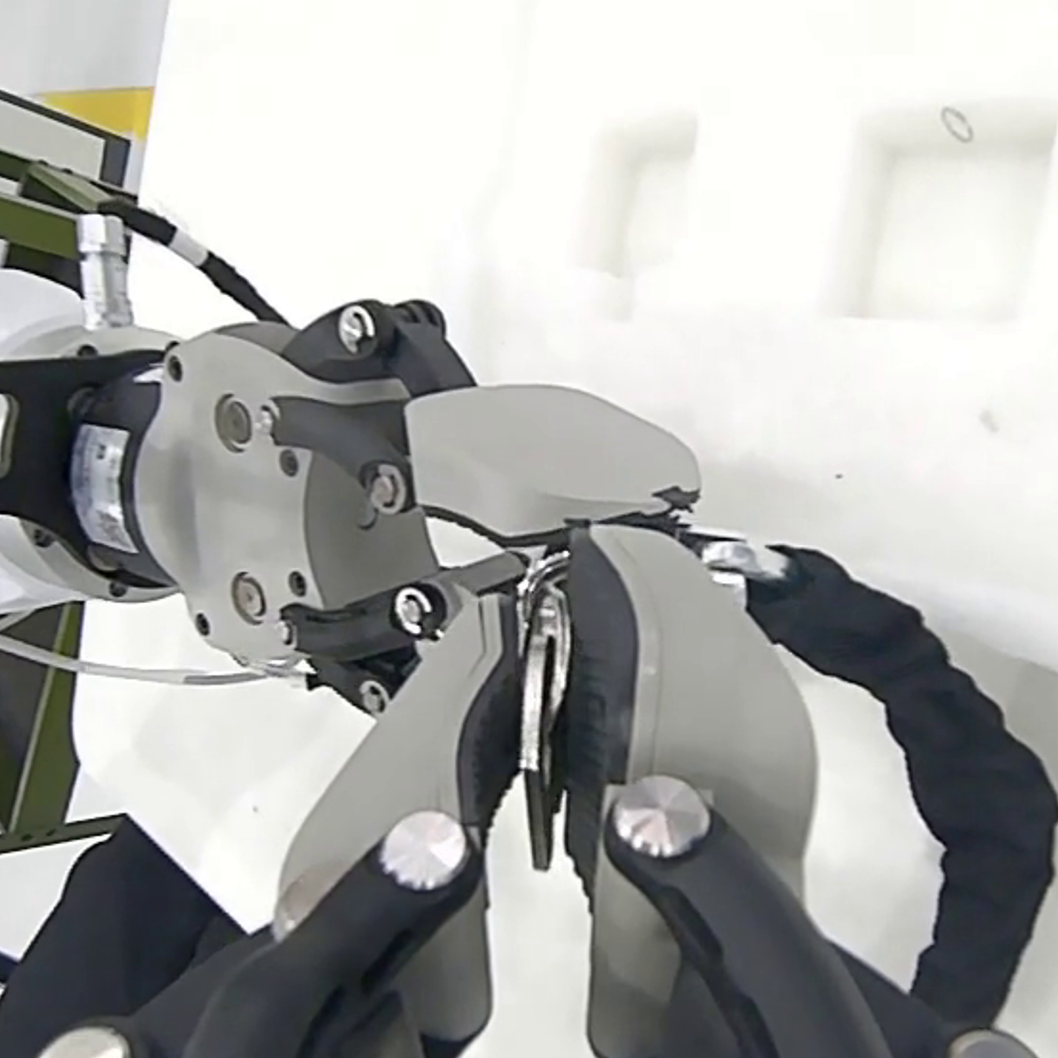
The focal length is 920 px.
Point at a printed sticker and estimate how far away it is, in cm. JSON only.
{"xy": [98, 465], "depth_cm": 21.0}
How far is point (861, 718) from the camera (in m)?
0.268
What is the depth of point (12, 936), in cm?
203.0
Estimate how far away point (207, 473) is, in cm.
19.7
